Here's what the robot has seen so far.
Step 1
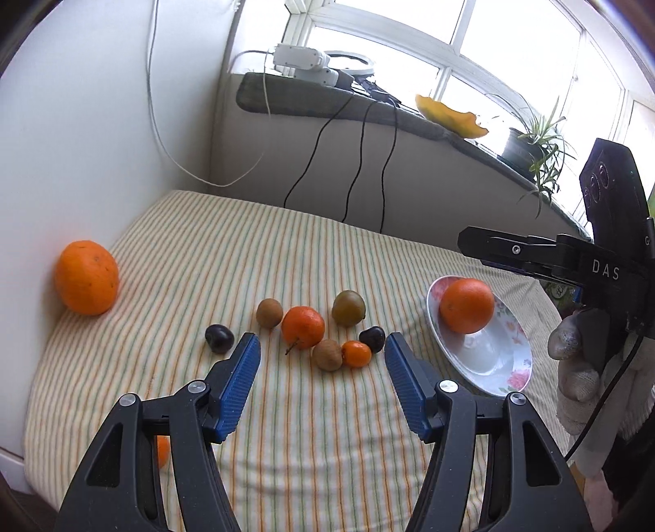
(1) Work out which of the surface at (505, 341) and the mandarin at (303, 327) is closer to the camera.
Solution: The mandarin at (303, 327).
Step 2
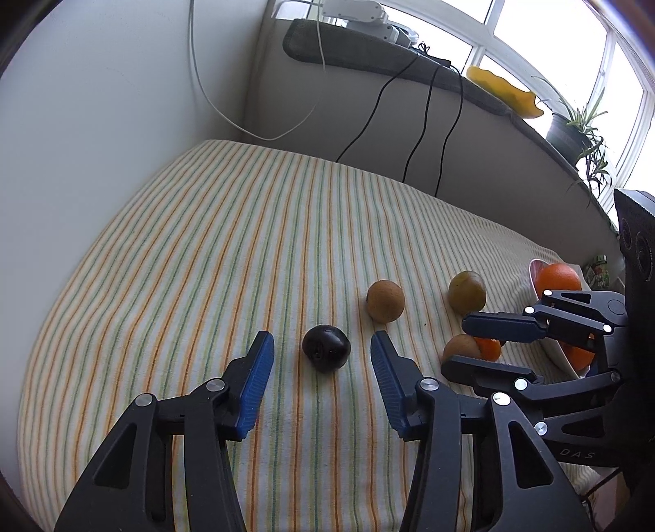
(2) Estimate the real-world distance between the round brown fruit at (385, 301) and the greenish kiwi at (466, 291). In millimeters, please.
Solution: 73 mm.
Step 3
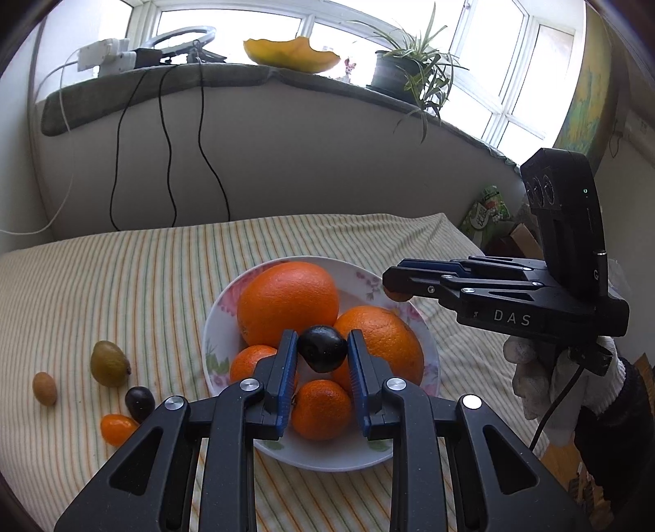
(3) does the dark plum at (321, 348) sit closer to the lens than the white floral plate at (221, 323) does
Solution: Yes.
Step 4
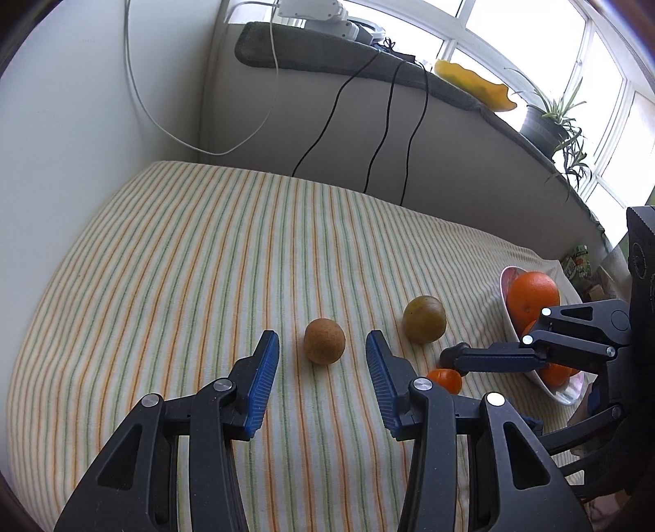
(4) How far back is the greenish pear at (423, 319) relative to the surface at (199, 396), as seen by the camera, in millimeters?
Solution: 88 mm.
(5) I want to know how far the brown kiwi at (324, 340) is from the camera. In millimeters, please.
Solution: 135 mm.
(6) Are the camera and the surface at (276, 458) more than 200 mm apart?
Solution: No.
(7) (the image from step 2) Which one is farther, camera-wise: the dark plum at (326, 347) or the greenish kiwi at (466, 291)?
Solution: The greenish kiwi.
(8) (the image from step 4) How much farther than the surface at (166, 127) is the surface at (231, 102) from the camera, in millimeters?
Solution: 80 mm.
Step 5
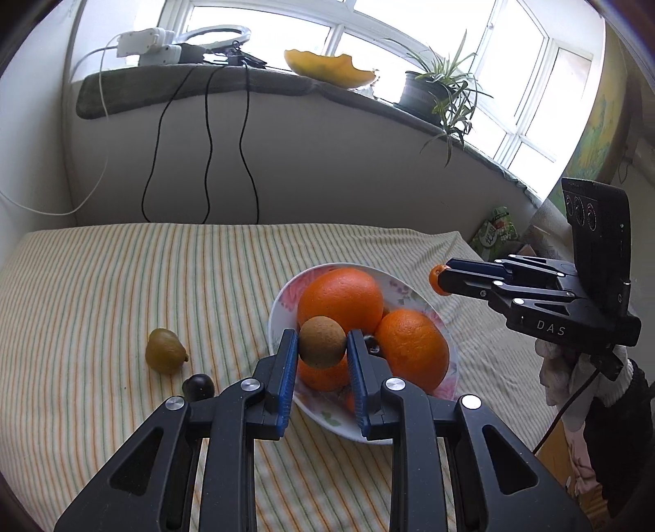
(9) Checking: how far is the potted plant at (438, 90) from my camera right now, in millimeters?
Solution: 391 mm.
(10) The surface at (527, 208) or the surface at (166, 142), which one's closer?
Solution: The surface at (166, 142).
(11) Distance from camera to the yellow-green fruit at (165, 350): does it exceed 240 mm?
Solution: No.
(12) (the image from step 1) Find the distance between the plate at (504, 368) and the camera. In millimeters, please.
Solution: 232 mm.
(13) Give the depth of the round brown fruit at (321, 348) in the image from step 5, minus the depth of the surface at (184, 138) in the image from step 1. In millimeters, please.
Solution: -227 mm.
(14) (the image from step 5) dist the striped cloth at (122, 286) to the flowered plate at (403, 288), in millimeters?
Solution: 294 mm.
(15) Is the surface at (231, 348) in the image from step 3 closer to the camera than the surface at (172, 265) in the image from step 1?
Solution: Yes.
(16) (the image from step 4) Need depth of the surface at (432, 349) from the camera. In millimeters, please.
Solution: 171 mm.
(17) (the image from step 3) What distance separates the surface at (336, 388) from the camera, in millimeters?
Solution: 130 mm.
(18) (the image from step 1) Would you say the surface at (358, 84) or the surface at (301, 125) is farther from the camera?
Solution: The surface at (358, 84).
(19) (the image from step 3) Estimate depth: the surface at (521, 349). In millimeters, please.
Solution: 110 mm.
